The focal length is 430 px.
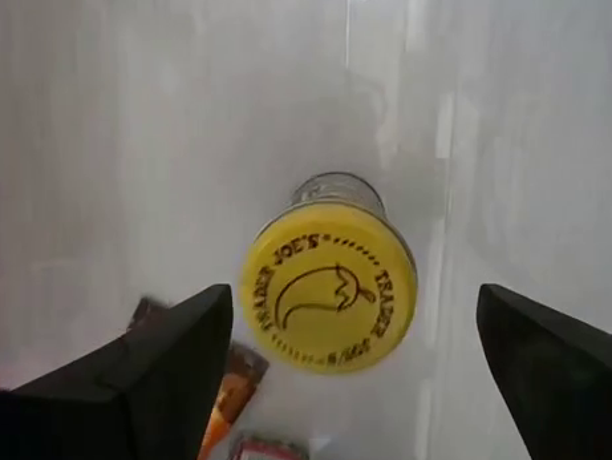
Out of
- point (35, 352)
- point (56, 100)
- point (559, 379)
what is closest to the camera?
point (559, 379)

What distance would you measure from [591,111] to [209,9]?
183mm

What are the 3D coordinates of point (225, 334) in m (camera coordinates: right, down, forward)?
(-0.019, 0.024, 0.101)

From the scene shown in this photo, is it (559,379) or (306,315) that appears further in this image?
(306,315)

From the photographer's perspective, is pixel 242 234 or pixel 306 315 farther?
pixel 242 234

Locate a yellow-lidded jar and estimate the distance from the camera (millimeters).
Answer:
(329, 287), 113 millimeters

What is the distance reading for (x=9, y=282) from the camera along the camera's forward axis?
24.0 centimetres

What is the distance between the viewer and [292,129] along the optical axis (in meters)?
0.208

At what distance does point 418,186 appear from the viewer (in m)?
0.209

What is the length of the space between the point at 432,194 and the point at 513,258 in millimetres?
53

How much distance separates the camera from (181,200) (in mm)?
221

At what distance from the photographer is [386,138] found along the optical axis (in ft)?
0.674

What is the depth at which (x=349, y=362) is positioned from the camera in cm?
11.8

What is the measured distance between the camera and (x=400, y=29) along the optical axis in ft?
0.636

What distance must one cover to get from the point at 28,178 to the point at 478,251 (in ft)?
0.767

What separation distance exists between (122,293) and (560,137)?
0.236m

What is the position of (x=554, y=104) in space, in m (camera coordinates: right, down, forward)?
(0.115, -0.058, 0.195)

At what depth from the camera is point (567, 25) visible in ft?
0.614
